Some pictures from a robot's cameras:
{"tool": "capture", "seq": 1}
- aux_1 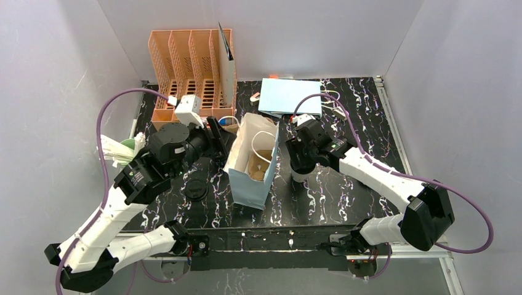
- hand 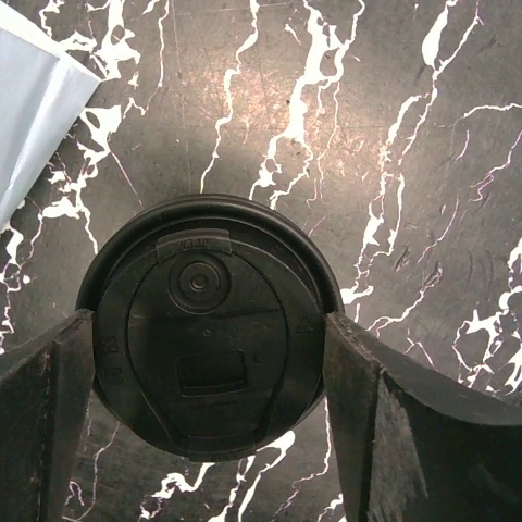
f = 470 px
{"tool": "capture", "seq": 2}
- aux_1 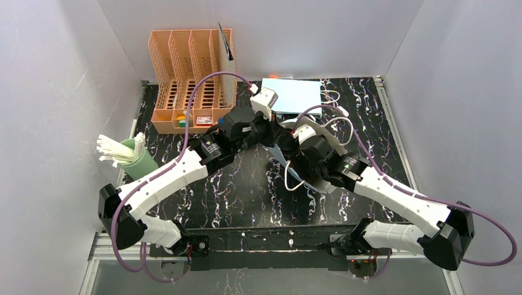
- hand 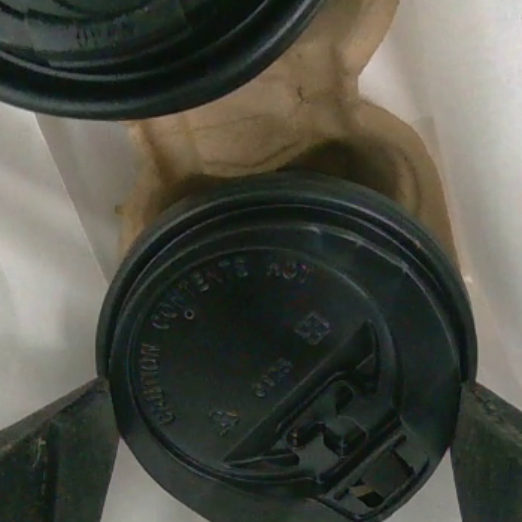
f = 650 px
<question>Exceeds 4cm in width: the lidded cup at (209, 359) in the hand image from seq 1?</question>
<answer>yes</answer>
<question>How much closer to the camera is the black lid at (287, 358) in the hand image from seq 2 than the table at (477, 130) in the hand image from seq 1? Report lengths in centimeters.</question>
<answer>10.8</answer>
